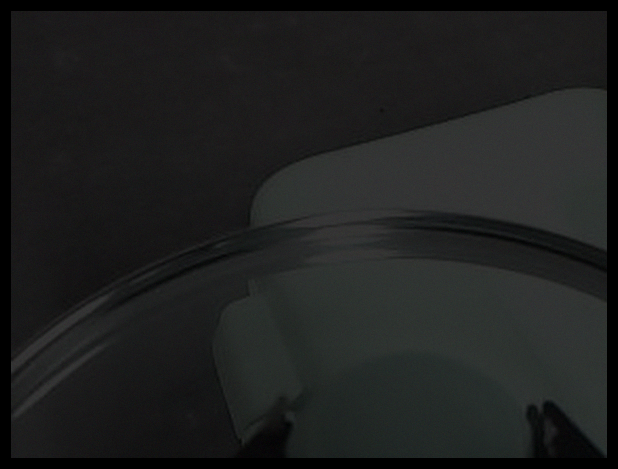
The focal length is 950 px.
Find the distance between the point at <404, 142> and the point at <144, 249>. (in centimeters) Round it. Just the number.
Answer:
14
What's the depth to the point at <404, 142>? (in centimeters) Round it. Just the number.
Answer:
36
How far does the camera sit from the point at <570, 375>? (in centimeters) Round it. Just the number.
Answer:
18
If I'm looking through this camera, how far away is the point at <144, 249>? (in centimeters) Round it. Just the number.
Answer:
43
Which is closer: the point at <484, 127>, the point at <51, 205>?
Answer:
point at <484, 127>
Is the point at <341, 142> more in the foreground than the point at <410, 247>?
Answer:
no
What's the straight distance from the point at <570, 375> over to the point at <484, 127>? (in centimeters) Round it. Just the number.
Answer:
20
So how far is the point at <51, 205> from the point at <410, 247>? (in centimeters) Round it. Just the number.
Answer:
30
